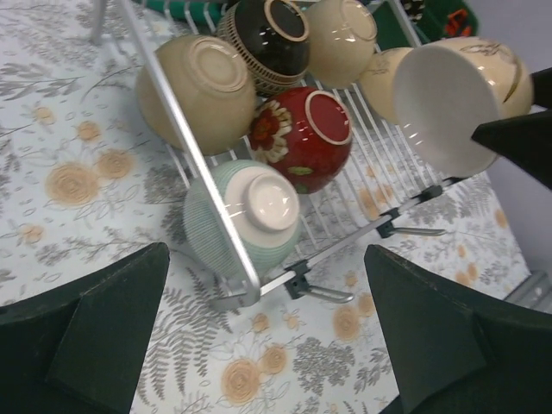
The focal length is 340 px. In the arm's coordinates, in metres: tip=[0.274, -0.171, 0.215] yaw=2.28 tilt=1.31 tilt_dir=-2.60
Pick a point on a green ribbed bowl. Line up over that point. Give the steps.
Green ribbed bowl: pixel (205, 237)
Going straight down, the gripper lands at: (156, 298)
Error right in the image ~ 0.017 m
Error up in the image ~ 0.041 m
Image right, in the arm's axes = (cos(yaw), sin(yaw)) = (cos(2.28), sin(2.28)) = (-0.651, 0.759)
Image up, in the arm's axes = (-sin(yaw), cos(yaw)) = (-0.759, -0.651)
Move = error right * image right + error up * image up = 0.017 * (-0.651, 0.759) + 0.041 * (-0.759, -0.651) = (-0.042, -0.014) m
Goal = tip + move = (0.274, -0.171) + (-0.042, -0.014) = (0.232, -0.185) m
Distance to move = sqrt((-0.042)**2 + (-0.014)**2) = 0.044 m
Lined up before moving (within 0.02 m)? 0.044 >= 0.02, so no
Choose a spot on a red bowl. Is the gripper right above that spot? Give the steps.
Red bowl: pixel (299, 131)
Going straight down, the gripper lands at: (156, 298)
Error right in the image ~ 0.085 m
Error up in the image ~ 0.146 m
Image right, in the arm's axes = (cos(yaw), sin(yaw)) = (cos(2.28), sin(2.28)) = (-0.651, 0.759)
Image up, in the arm's axes = (-sin(yaw), cos(yaw)) = (-0.759, -0.651)
Move = error right * image right + error up * image up = 0.085 * (-0.651, 0.759) + 0.146 * (-0.759, -0.651) = (-0.166, -0.031) m
Goal = tip + move = (0.274, -0.171) + (-0.166, -0.031) = (0.108, -0.202) m
Distance to move = sqrt((-0.166)**2 + (-0.031)**2) = 0.169 m
Lined up (within 0.02 m)? 0.169 >= 0.02, so no
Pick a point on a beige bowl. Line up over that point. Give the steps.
Beige bowl: pixel (376, 79)
Going straight down, the gripper lands at: (156, 298)
Error right in the image ~ 0.233 m
Error up in the image ~ 0.297 m
Image right, in the arm's axes = (cos(yaw), sin(yaw)) = (cos(2.28), sin(2.28)) = (-0.651, 0.759)
Image up, in the arm's axes = (-sin(yaw), cos(yaw)) = (-0.759, -0.651)
Move = error right * image right + error up * image up = 0.233 * (-0.651, 0.759) + 0.297 * (-0.759, -0.651) = (-0.377, -0.016) m
Goal = tip + move = (0.274, -0.171) + (-0.377, -0.016) = (-0.103, -0.187) m
Distance to move = sqrt((-0.377)**2 + (-0.016)**2) = 0.377 m
Lined up before moving (within 0.02 m)? 0.377 >= 0.02, so no
